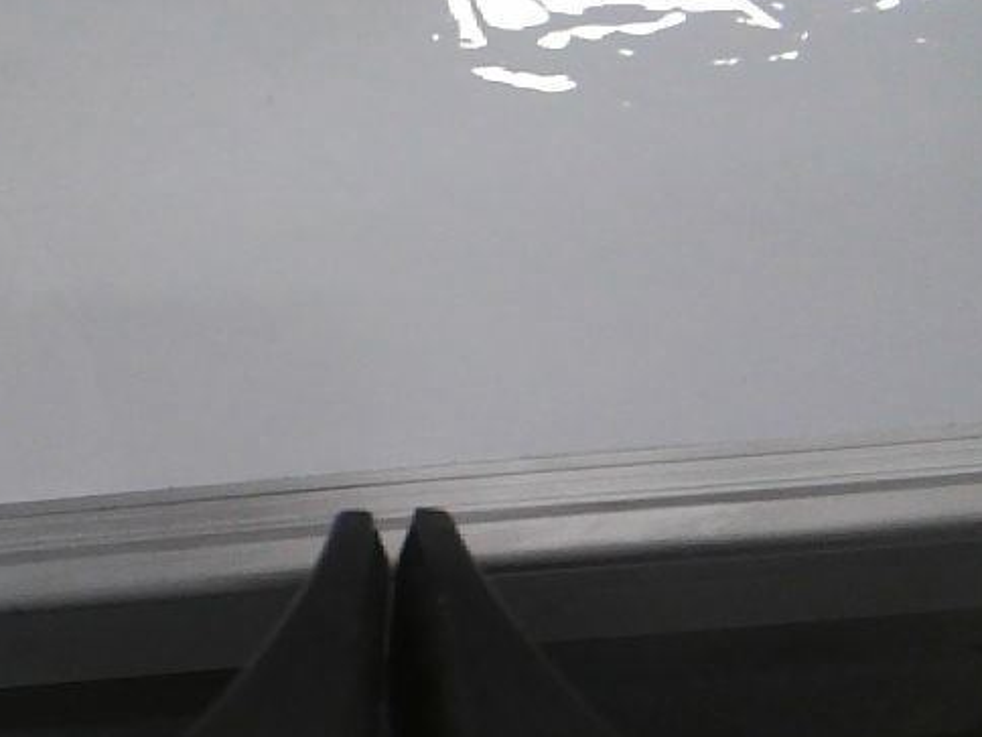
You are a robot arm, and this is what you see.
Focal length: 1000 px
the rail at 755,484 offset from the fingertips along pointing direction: 0.07 meters
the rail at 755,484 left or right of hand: right
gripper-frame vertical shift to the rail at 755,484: down by 0.03 meters
